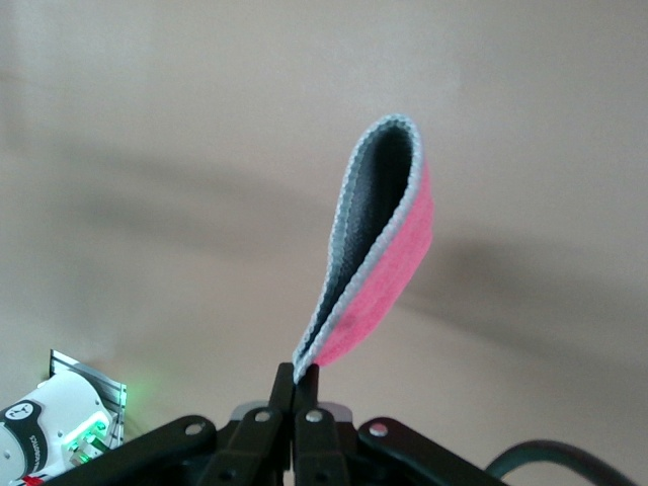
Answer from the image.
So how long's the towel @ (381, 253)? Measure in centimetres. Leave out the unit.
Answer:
10.4
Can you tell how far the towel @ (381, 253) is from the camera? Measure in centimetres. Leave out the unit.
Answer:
16.3
